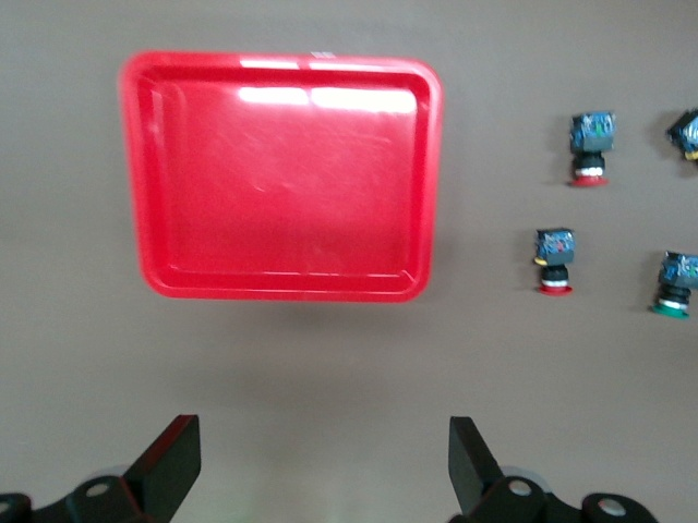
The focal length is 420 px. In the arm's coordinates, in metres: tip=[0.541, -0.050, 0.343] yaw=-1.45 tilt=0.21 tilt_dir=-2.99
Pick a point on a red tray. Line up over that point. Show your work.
Red tray: pixel (285, 175)
Where the gripper would land: (340, 230)
Error right in the picture ≈ -0.062 m
Error up in the picture ≈ 0.065 m
Picture right, in the arm's axes = (cos(yaw), sin(yaw)) = (cos(-1.45), sin(-1.45)) = (0.121, -0.993)
Picture up, in the arm's axes = (-sin(yaw), cos(yaw)) = (0.993, 0.121)
Move = error right × picture right + error up × picture up = -0.062 × (0.121, -0.993) + 0.065 × (0.993, 0.121) = (0.057, 0.069) m
Goal = tip + move = (0.541, -0.050) + (0.057, 0.069) = (0.598, 0.019) m
Length of the move = √(0.057² + 0.069²) = 0.089 m
Lined up to begin with (within 0.02 m)? 0.089 ≥ 0.02, so no
